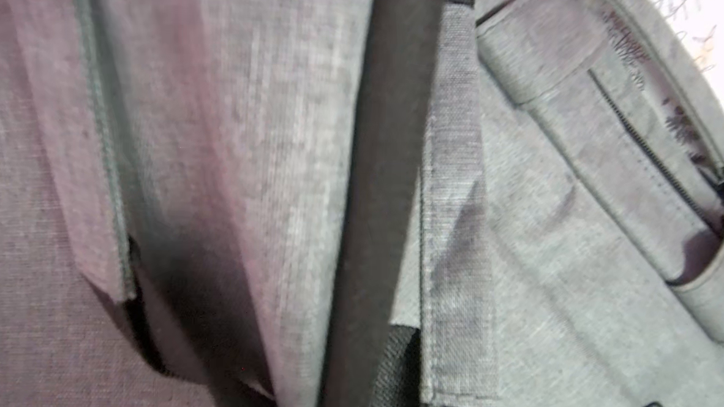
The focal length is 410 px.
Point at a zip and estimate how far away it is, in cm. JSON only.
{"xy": [631, 132], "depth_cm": 17.7}
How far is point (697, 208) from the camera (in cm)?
18.2
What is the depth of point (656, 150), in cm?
17.8
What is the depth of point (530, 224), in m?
0.158
